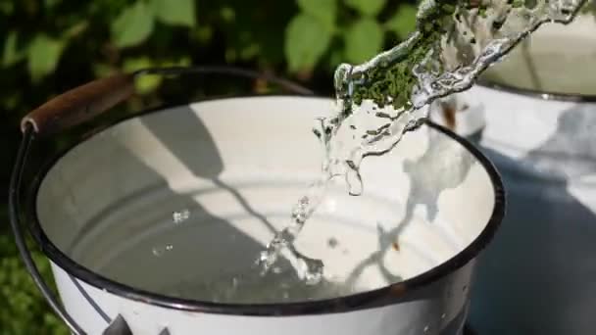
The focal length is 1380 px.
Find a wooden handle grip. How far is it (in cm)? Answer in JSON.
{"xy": [79, 105], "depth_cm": 89.8}
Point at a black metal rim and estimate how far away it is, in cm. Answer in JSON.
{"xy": [285, 307], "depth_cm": 73.6}
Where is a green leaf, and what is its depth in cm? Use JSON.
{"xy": [305, 42], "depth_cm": 133.1}
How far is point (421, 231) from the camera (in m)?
0.955
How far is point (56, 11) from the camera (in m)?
1.517
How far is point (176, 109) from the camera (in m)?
0.964
